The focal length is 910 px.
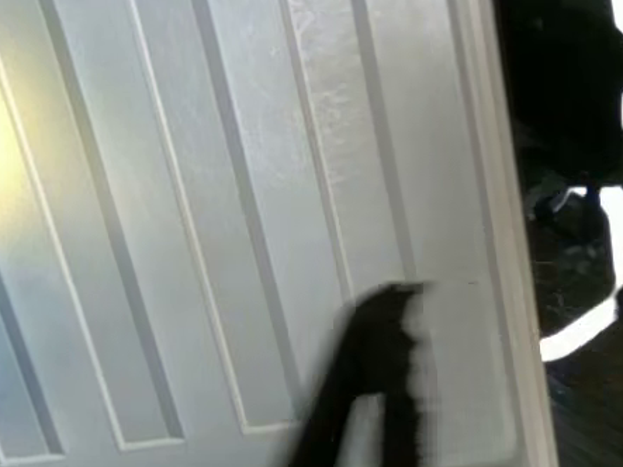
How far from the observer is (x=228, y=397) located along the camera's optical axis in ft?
0.74

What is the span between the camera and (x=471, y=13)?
191 mm

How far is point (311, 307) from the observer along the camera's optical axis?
0.713 ft

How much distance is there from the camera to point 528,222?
0.866ft

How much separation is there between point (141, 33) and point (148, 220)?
41 millimetres

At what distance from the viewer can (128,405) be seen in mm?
230

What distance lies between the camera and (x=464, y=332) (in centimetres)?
21.0

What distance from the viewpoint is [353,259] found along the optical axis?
0.698 ft

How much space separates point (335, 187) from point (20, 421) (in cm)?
10.2

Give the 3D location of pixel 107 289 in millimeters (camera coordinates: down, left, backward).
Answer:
(14, 48, -224)

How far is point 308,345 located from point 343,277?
0.064 ft

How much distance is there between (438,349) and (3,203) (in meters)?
0.11

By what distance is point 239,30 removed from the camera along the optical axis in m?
0.21

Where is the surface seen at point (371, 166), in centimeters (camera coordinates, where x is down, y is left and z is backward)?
(-1.5, -1.4, -20.7)

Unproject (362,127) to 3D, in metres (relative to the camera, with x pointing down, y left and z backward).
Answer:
(-0.023, -0.012, -0.205)

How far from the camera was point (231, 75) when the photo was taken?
209 mm

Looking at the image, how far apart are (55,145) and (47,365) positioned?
0.05 metres

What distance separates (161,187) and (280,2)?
0.163ft
